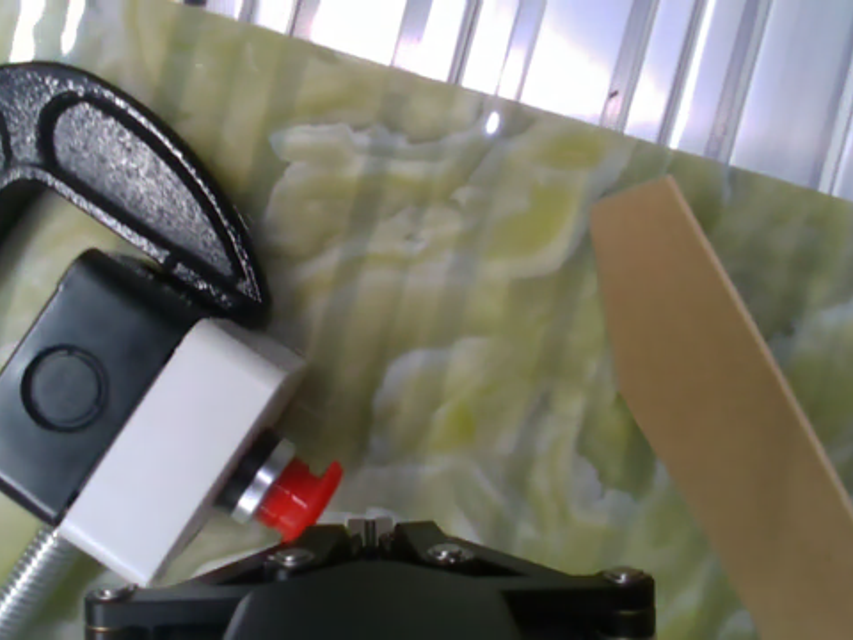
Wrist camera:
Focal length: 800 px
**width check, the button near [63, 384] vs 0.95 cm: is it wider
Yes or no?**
yes

